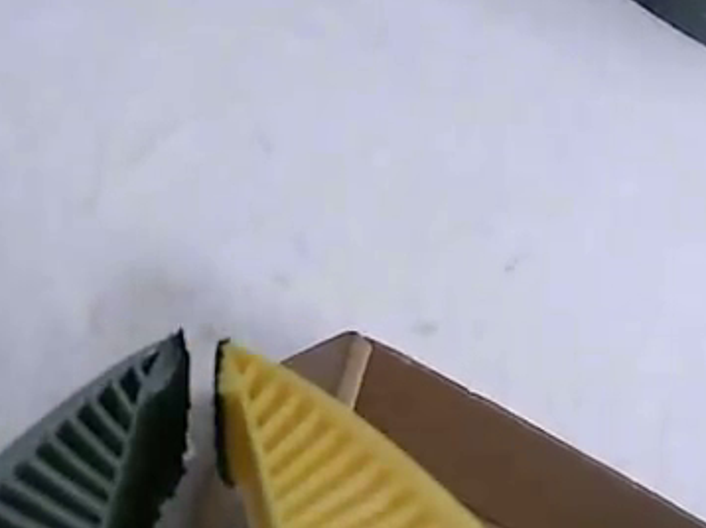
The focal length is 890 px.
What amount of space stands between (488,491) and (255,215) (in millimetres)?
96

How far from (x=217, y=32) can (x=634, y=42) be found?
21.3 centimetres

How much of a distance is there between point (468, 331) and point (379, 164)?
0.196 ft

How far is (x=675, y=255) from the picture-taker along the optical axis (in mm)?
353

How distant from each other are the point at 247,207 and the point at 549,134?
0.142 metres

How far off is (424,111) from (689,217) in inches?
5.02

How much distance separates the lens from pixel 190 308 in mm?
228

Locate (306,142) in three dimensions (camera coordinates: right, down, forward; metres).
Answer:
(-0.014, -0.037, 0.273)

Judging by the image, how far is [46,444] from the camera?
0.105 metres

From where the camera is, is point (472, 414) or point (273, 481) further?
point (472, 414)

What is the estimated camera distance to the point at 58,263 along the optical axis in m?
0.212

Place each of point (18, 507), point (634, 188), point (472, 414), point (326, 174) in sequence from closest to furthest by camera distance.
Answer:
1. point (18, 507)
2. point (472, 414)
3. point (326, 174)
4. point (634, 188)

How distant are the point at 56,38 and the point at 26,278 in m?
0.073

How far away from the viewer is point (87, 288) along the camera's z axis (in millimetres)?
214

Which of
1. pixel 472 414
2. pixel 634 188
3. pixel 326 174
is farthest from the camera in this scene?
pixel 634 188

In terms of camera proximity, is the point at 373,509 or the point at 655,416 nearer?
the point at 373,509

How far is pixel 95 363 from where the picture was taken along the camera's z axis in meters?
0.209

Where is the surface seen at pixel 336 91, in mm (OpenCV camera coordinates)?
(-5, -56, 289)

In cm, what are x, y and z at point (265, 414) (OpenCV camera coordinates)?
(-1.2, 2.0, 12.0)

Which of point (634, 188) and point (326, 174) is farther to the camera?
point (634, 188)

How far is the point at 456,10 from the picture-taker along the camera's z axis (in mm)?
343

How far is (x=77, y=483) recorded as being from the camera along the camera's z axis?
0.101 meters

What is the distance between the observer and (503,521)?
24.7 centimetres
